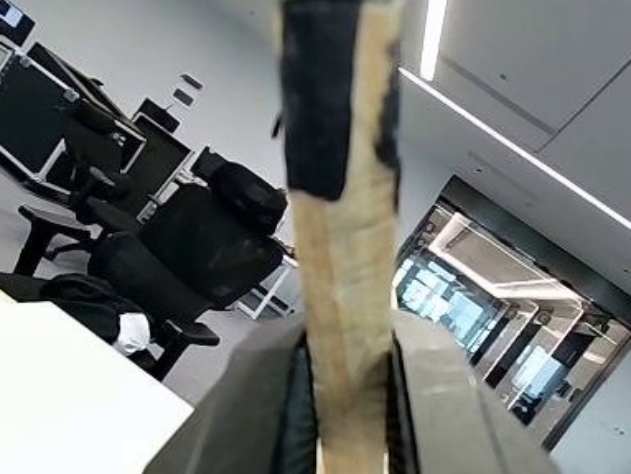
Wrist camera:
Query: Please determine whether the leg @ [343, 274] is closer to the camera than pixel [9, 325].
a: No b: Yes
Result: b
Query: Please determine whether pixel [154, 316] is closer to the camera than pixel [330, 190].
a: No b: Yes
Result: a
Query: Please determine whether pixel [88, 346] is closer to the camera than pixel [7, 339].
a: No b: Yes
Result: a
